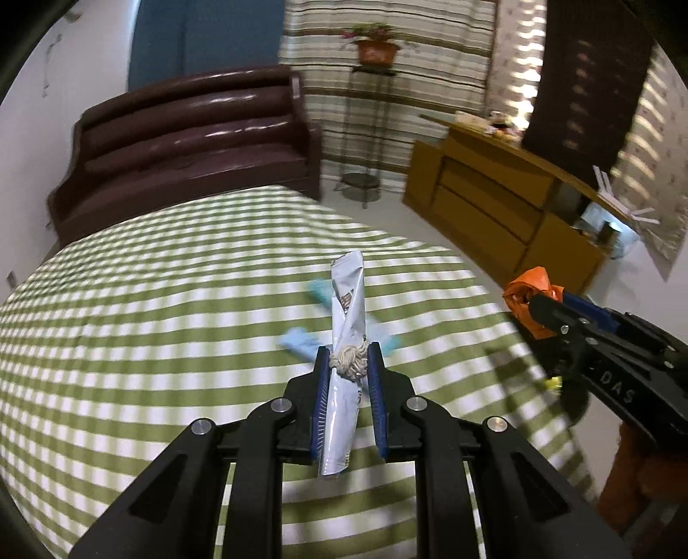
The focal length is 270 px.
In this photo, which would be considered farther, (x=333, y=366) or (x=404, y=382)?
(x=333, y=366)

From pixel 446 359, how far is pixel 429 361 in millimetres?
16

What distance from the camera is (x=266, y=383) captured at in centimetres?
17.9

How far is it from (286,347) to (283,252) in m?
0.145

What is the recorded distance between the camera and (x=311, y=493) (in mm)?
124

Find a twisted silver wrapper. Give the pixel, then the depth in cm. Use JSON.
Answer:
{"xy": [348, 309], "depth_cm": 13.8}

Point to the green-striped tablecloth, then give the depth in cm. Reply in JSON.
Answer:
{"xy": [150, 301], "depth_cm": 21.7}

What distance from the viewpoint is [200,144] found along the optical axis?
4.626ft

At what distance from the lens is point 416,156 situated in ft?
5.027

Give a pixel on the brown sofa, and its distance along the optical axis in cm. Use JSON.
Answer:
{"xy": [193, 137], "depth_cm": 137.7}

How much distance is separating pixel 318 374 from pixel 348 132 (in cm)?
201.2

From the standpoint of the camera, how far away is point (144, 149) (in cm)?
123.3

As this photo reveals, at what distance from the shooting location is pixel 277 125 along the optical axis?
1585mm

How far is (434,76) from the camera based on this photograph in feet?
4.514

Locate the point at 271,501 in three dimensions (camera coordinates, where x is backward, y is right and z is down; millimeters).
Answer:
(-43, -17, 47)

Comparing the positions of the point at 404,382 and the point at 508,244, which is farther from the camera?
the point at 508,244

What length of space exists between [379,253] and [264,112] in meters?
1.929

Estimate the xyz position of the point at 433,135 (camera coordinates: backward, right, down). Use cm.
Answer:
(-161.9, 62.7, -112.3)

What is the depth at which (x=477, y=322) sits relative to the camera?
0.786 ft

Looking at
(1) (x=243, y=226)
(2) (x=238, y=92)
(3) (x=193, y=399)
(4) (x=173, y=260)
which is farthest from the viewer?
(2) (x=238, y=92)
